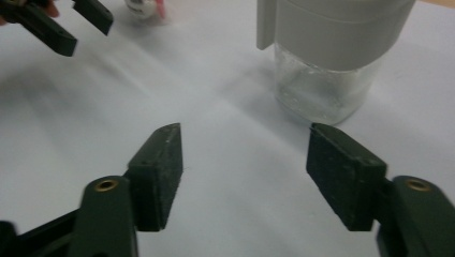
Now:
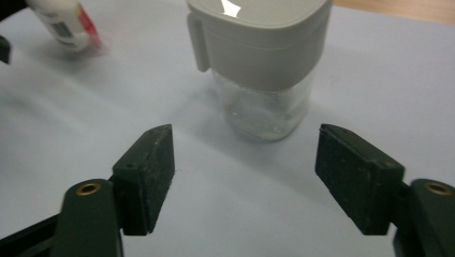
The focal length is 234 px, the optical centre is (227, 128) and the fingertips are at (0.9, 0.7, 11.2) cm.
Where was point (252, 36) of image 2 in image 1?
[330, 6]
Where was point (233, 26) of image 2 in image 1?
out of view
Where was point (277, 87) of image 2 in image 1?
[342, 66]
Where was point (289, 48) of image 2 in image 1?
[366, 24]
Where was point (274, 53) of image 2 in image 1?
[349, 26]
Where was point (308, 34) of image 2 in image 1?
[392, 11]
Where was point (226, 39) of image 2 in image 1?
[301, 8]
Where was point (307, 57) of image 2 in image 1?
[382, 39]
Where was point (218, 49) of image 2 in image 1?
[289, 19]
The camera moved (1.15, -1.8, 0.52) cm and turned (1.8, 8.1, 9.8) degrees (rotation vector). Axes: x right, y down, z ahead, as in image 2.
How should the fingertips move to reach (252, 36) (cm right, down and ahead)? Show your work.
Match in image 1: (330, 6)
Lens distortion: small
Corrected for the turn = (330, 6) rotated by (-1.8, -8.1, -9.8) degrees = (272, 8)
Shift in y = 8 - 36 = -28 px
Pixels from centre = 8 - 128 = -120 px
Depth = (focal length * move down - pixels from centre * move ahead) / shift = (234 * (-1.8) - (-120) * 0.52) / (-28) = (-421.2 - (-62.4)) / (-28) = -358.8 / (-28) = 12.8 cm
Right of the camera = (x - centre x) * depth / focal length = (252 - 227) * 12.8 / 234 = 1.4 cm
Down from the camera = (y - centre y) * depth / focal length = (36 - 128) * 12.8 / 234 = -5.0 cm
Offset = (right, down, depth) - fingertips = (1.4, -5.0, 12.8) - (0.9, 0.7, 11.2) = (0.5, -5.7, 1.6) cm
Between the fingers? no
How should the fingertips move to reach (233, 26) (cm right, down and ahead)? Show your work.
Match in image 1: out of view, so can't triangulate
Estimated depth ≈ 12.8 cm
Right of the camera = (x - centre x) * depth / focal length = (233 - 227) * 12.8 / 234 = 0.3 cm
Down from the camera = (y - centre y) * depth / focal length = (26 - 128) * 12.8 / 234 = -5.6 cm
Offset = (right, down, depth) - fingertips = (0.3, -5.6, 12.8) - (0.9, 0.7, 11.2) = (-0.6, -6.3, 1.6) cm
Between the fingers? no
